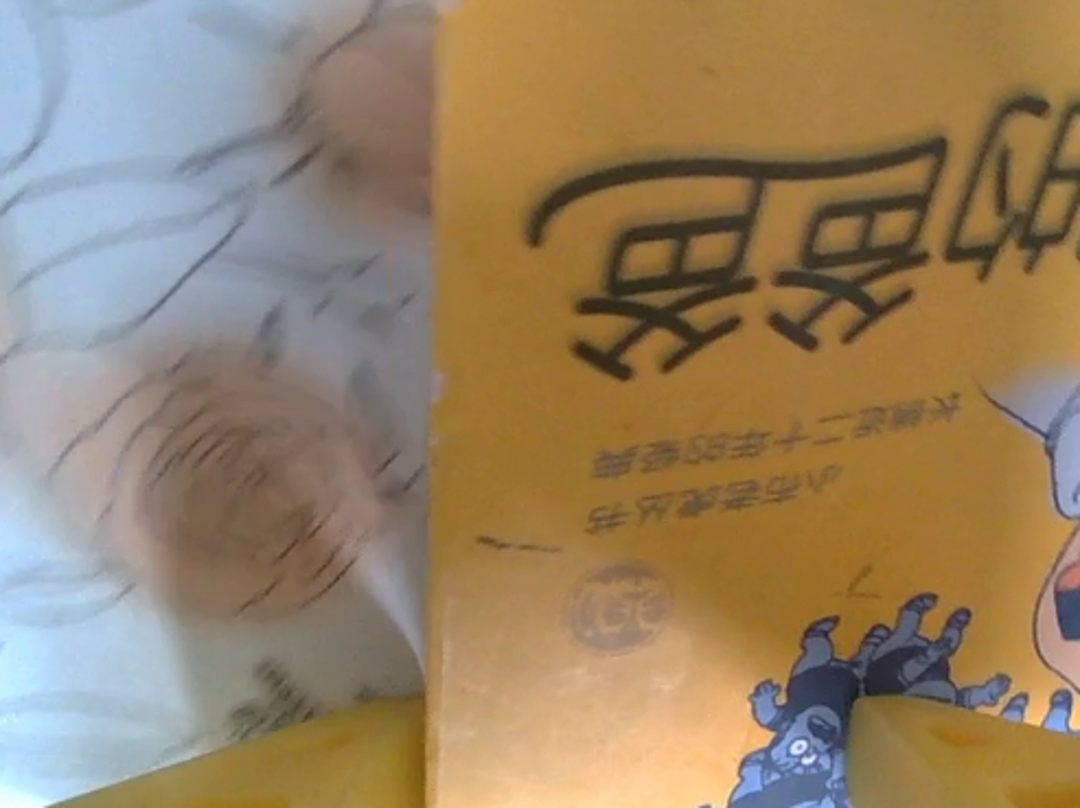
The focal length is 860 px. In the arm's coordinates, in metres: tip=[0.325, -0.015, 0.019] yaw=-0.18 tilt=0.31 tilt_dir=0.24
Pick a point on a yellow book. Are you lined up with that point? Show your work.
Yellow book: pixel (813, 285)
Spot straight below the gripper: (661, 729)
Gap right in the picture ≈ 0.011 m
Gap up in the picture ≈ 0.050 m
Picture right, in the arm's axes = (cos(yaw), sin(yaw)) = (cos(-0.18), sin(-0.18)) = (0.984, -0.179)
Picture up, in the arm's axes = (-sin(yaw), cos(yaw)) = (0.179, 0.984)
Move = gap right · picture right + gap up · picture up = 0.011 · (0.984, -0.179) + 0.050 · (0.179, 0.984) = (0.020, 0.047) m
New position = tip + move = (0.325, -0.015) + (0.020, 0.047) = (0.345, 0.032) m
Length of the move = √(0.020² + 0.047²) = 0.051 m
Lined up (within 0.02 m)? 0.051 ≥ 0.02, so no
